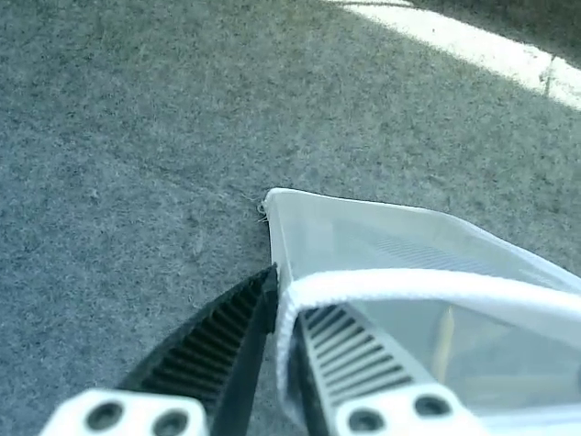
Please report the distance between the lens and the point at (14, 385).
Approximately 28 cm.
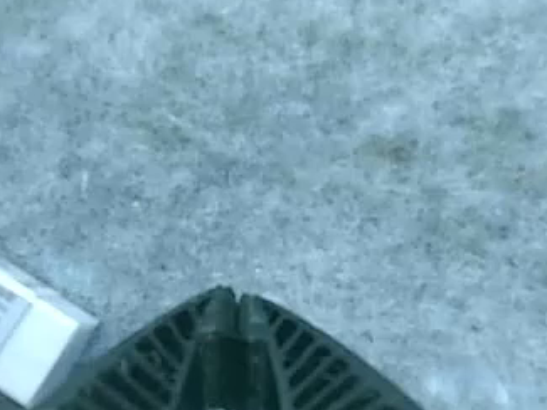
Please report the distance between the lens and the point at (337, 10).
Approximately 14 cm.
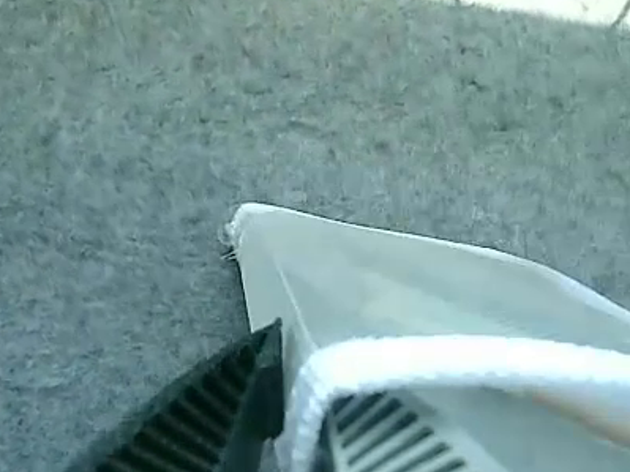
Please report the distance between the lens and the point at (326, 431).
Approximately 11 cm.
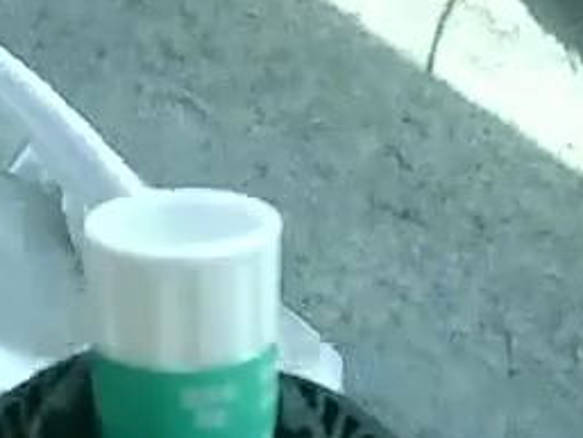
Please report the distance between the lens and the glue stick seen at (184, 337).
Approximately 11 cm.
